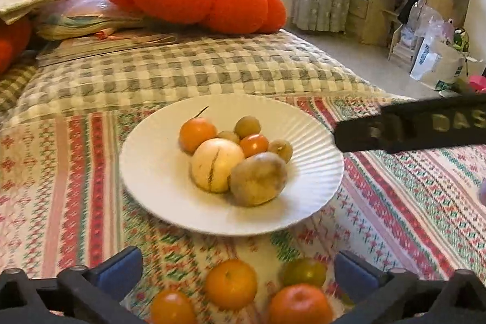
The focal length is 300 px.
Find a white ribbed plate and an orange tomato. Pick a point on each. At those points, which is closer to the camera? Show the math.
White ribbed plate: pixel (154, 168), depth ≈ 28.3 cm
Orange tomato: pixel (231, 283), depth ≈ 20.1 cm
Comparison: 20.1 < 28.3
Closer to the camera: orange tomato
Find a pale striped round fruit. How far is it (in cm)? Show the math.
Location: (212, 162)
Edge pixels: (202, 188), (227, 140)
Span in the image = sqrt((227 - 202)^2 + (188 - 140)^2) = 54 px
True span ≈ 5.2 cm
Depth = focal length * true span / span in the image = 300 * 5.2 / 54 = 28.9 cm
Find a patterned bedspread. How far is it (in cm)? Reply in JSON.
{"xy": [41, 139], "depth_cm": 31.4}
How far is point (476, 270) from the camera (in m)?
0.231
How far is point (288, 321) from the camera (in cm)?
17.8
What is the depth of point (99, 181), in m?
0.307
